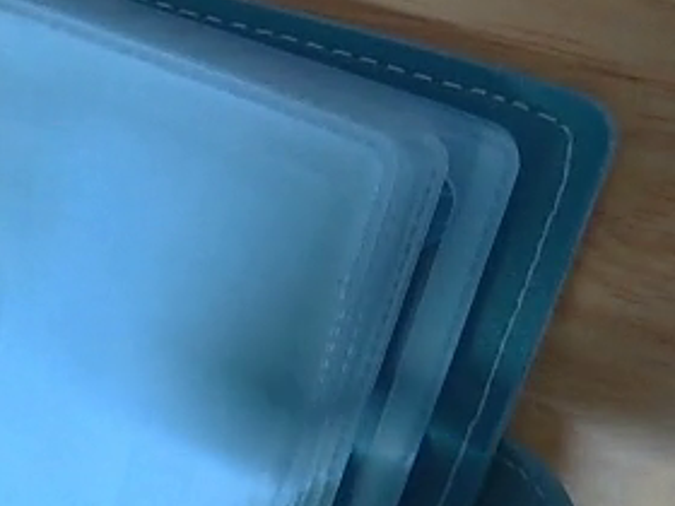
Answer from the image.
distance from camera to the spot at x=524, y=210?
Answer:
approximately 4.1 inches
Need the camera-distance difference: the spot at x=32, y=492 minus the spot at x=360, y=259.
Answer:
approximately 0.9 inches
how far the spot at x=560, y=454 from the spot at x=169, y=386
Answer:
approximately 1.9 inches
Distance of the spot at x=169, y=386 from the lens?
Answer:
approximately 4.3 inches
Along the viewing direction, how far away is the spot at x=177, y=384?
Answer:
approximately 4.3 inches
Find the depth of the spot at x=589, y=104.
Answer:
approximately 3.9 inches
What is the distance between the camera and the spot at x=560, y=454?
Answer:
approximately 4.6 inches
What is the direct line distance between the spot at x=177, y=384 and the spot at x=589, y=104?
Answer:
approximately 2.1 inches
